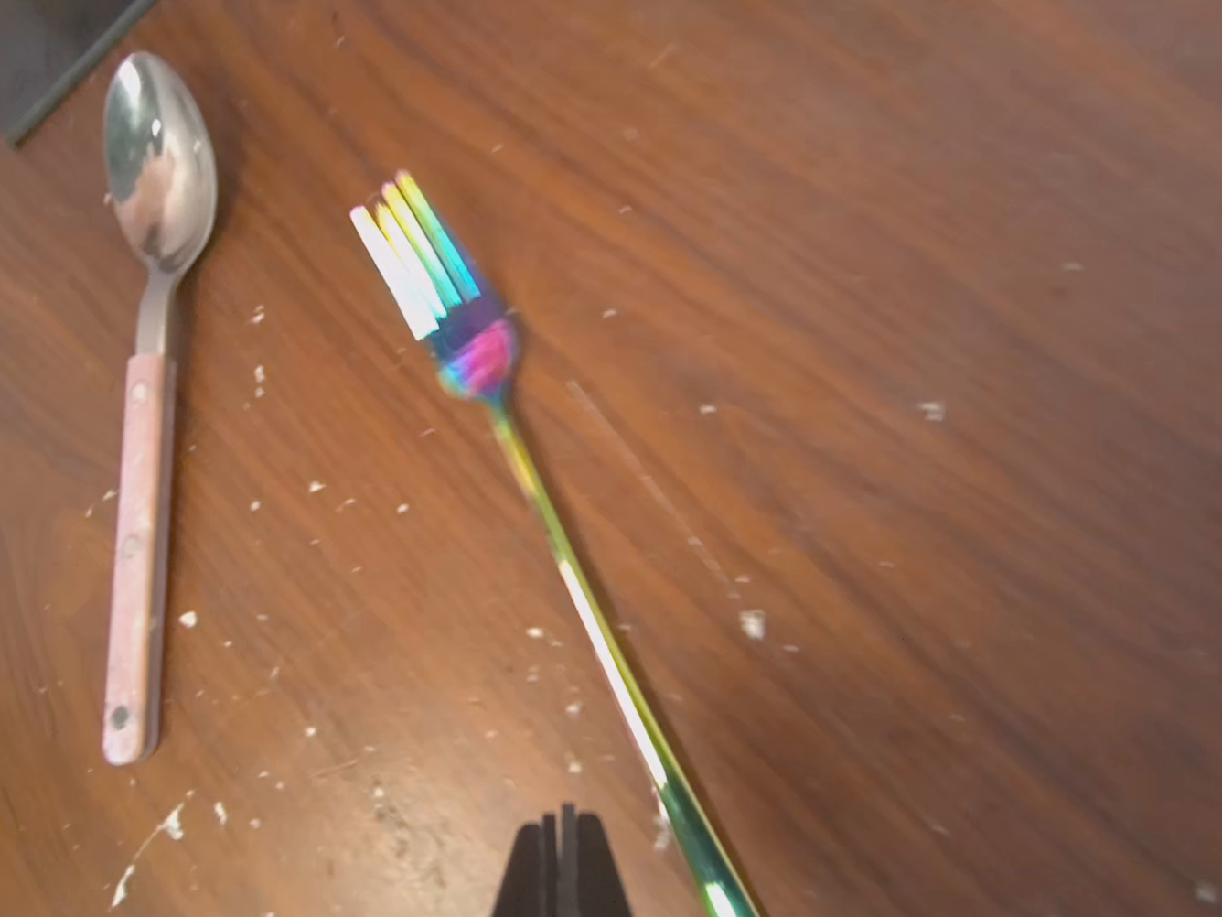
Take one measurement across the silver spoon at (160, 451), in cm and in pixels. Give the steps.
Real size: about 18.2 cm
Endpoints: (160, 668), (161, 60)
Apparent size = sqrt((161 - 160)^2 + (668 - 60)^2) = 608 px
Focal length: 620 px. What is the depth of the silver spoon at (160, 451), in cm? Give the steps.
Depth = focal length * real size / apparent size = 620 * 18.2 / 608 = 18.6 cm
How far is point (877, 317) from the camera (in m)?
0.16
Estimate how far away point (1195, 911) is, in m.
0.12
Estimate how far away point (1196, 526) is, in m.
0.14
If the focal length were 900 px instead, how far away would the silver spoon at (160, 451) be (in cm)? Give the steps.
Depth = focal length * real size / apparent size = 900 * 18.2 / 608 = 26.9 cm
